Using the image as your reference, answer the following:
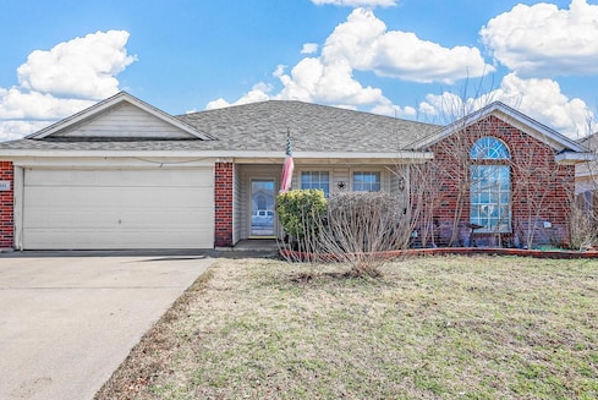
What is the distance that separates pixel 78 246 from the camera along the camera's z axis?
36.6 feet

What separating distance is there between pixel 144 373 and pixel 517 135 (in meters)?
11.5

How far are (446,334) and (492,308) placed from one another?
4.12 feet

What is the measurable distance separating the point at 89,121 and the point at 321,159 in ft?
21.9

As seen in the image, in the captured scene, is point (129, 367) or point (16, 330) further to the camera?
point (16, 330)

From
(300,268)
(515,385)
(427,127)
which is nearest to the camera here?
(515,385)

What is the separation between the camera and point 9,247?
10.8 metres

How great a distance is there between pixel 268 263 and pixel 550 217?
8128 millimetres

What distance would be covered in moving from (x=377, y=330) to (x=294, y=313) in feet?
3.32

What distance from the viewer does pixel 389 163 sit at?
11828 millimetres

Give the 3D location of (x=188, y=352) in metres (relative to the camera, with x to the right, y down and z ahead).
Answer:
(-0.96, 1.34, 3.74)

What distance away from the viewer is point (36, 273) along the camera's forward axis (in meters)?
7.58

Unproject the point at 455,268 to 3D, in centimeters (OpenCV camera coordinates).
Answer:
(280, 123, 784)

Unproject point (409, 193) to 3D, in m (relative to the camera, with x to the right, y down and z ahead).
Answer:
(2.64, -0.14, 10.54)

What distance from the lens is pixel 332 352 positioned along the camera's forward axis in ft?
12.4

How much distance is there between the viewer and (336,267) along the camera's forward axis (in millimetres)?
7428

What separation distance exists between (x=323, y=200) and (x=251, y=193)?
17.3ft

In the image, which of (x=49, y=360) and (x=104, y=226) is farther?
(x=104, y=226)

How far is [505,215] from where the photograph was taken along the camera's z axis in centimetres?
1196

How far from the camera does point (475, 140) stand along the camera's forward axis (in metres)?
11.8

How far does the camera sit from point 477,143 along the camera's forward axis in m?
11.8

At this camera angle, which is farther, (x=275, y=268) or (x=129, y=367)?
(x=275, y=268)

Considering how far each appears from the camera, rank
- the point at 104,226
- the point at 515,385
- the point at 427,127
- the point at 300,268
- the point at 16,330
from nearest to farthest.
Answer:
the point at 515,385, the point at 16,330, the point at 300,268, the point at 104,226, the point at 427,127
